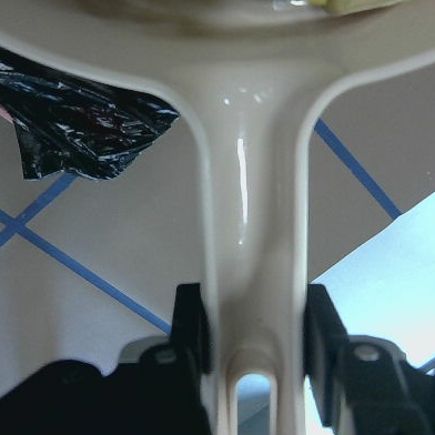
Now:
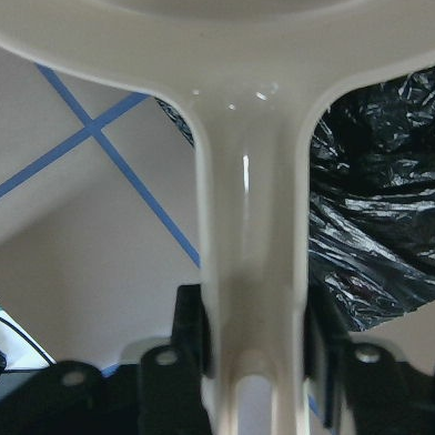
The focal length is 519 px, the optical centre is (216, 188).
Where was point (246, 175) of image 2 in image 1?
moved
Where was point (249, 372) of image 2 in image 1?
moved
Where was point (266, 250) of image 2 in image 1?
moved
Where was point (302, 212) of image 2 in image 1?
moved
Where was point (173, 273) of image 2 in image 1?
out of view
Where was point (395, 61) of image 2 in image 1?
moved
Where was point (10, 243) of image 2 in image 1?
out of view
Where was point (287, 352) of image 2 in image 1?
moved
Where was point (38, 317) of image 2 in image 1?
out of view
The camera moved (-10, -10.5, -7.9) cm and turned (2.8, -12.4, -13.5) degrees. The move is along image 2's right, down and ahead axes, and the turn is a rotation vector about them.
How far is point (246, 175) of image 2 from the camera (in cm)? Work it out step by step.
Match in image 1: it moved, so can't triangulate
Depth by eye ≈ 14.1 cm
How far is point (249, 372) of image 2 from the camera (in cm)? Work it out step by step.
Match in image 1: it moved, so can't triangulate
Depth by eye ≈ 14.4 cm
